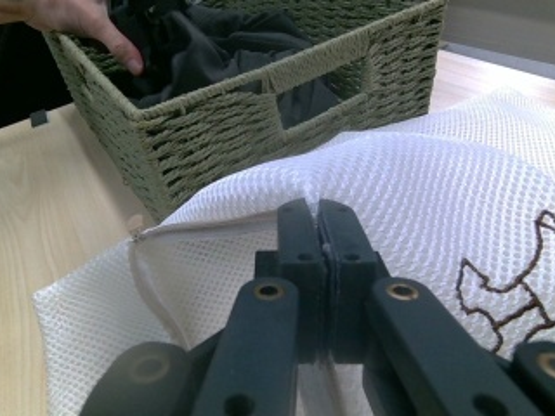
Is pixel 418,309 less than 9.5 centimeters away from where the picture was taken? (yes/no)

Yes.

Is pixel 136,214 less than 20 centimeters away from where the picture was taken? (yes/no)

No.

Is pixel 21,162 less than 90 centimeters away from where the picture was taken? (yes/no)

Yes.

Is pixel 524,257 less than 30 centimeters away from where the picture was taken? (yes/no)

Yes.

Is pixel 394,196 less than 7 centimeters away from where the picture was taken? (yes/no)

No.

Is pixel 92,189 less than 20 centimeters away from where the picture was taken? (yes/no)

No.

